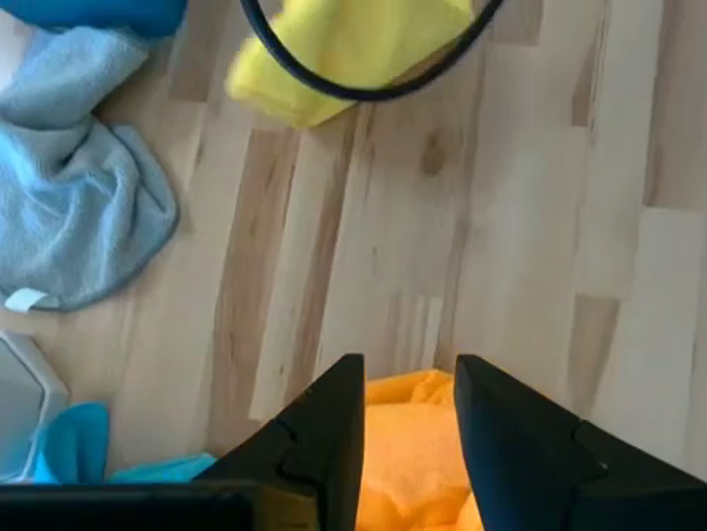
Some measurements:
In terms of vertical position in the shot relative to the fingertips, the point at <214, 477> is further down.
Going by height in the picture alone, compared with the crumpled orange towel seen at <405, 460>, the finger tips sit higher.
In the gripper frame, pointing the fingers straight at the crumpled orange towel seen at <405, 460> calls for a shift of 1.1 cm to the right and 15.2 cm down.
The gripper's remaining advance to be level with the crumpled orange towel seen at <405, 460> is 16.8 cm.
